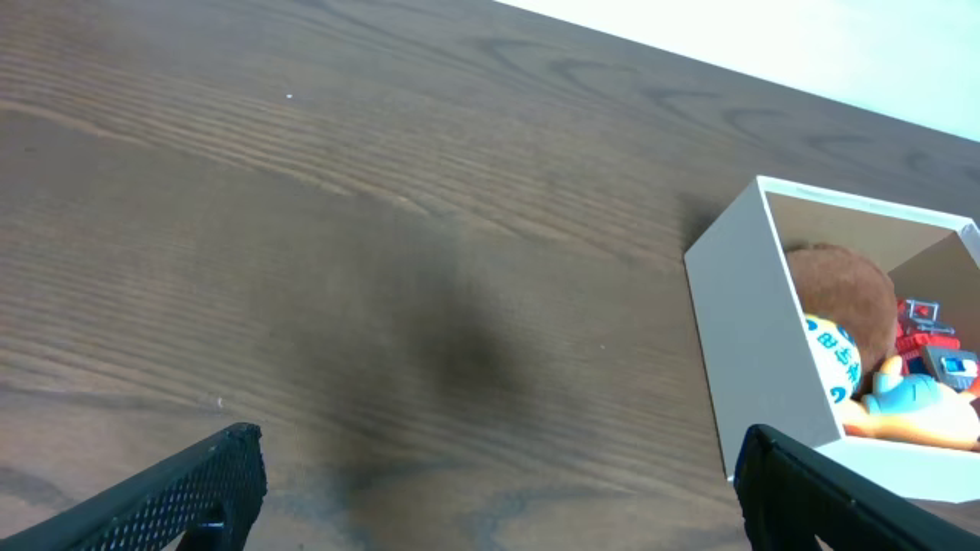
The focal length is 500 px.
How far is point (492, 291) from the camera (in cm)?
37.0
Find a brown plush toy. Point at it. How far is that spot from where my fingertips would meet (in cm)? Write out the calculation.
Where the fingertips would meet: at (490, 452), depth: about 9.5 cm
Brown plush toy: at (846, 290), depth: about 32.9 cm
Forward = object depth - fingertip depth = 32.9 - 9.5 = 23.4 cm
Right of the fingertips: about 23.5 cm
Down from the fingertips: about -2.4 cm
Total distance = sqrt(forward^2 + right^2 + down^2) = sqrt(23.4^2 + 23.5^2 + (-2.4)^2) = 33.3 cm
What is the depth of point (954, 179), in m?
0.593
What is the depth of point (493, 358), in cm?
34.1
